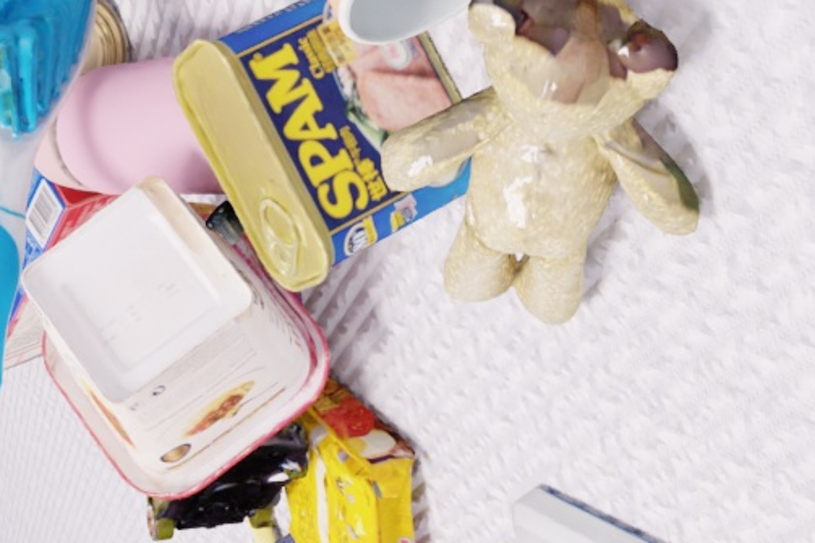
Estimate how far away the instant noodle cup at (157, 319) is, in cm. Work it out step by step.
Opposite edges: (79, 223), (253, 452)
True span ≈ 12.9 cm
Span in pixels = √((253 - 79)² + (452 - 223)²) = 288 px
Focal length ≈ 1490 px
Depth = focal length × true span / span in pixels = 1490 × 12.9 / 288 = 66.7 cm
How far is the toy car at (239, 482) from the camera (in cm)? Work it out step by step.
Opposite edges: (151, 535), (308, 451)
True span ≈ 9.4 cm
Span in pixels = √((308 - 151)² + (535 - 451)²) = 178 px
Depth = focal length × true span / span in pixels = 1490 × 9.4 / 178 = 78.7 cm
